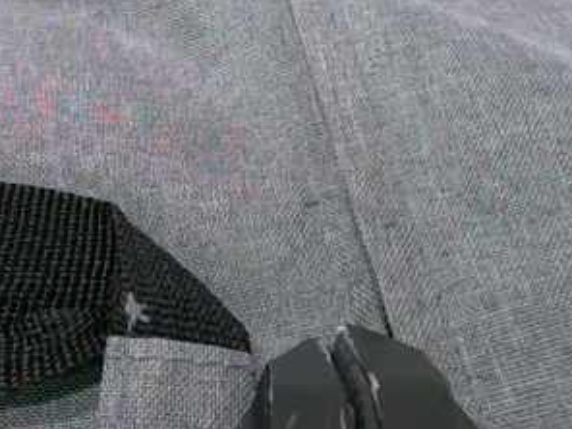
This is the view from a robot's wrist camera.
Pick the nearer of the point at x=327, y=428 and the point at x=526, y=368.
point at x=327, y=428
Tell me the distance from the viewpoint to the point at x=80, y=366. (Unit: m) Round it. Number only.
0.09
closer one? the point at x=6, y=45 / the point at x=196, y=165
point at x=196, y=165
How far does the point at x=327, y=428 sit from the point at x=80, y=366? (Unit: m) Round it. Number only.
0.04
quick q: the point at x=190, y=397 under 0.2 m from the cam? Reply YES or NO.
YES
